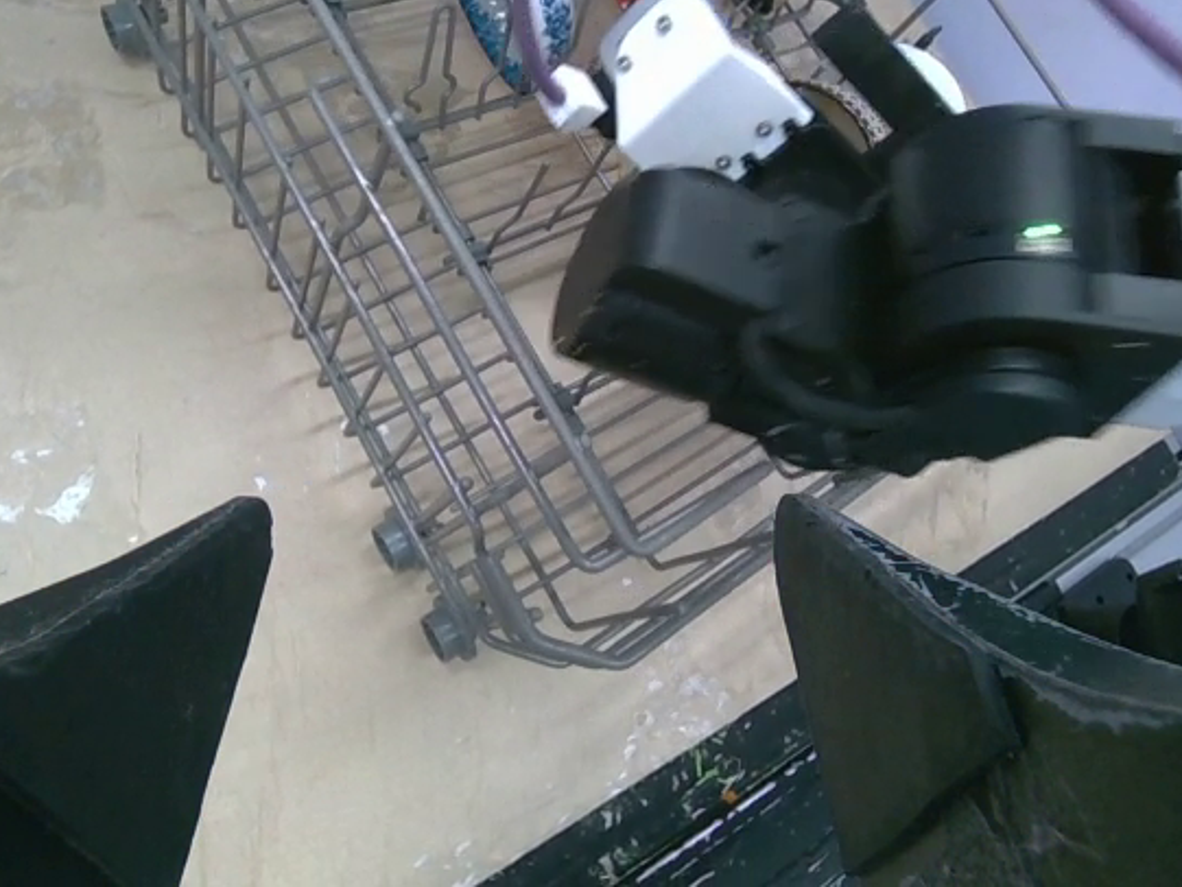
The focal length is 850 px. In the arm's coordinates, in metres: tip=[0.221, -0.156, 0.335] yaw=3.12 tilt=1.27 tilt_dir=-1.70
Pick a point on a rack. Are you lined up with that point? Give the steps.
Rack: at (617, 505)
Spot straight below the gripper: (330, 666)
Offset right in the image ≈ 0.060 m
Offset up in the image ≈ 0.031 m
Image right, in the arm's axes = (cos(yaw), sin(yaw)) = (cos(3.12), sin(3.12)) = (-1.000, 0.022)
Image up, in the arm's axes = (-sin(yaw), cos(yaw)) = (-0.022, -1.000)
Move = offset right × image right + offset up × image up = 0.060 × (-1.000, 0.022) + 0.031 × (-0.022, -1.000) = (-0.061, -0.030) m
Goal = tip + move = (0.221, -0.156) + (-0.061, -0.030) = (0.160, -0.186) m
Length of the move = √((-0.061)² + (-0.030)²) = 0.068 m
Lined up (within 0.02 m)? 0.068 ≥ 0.02, so no
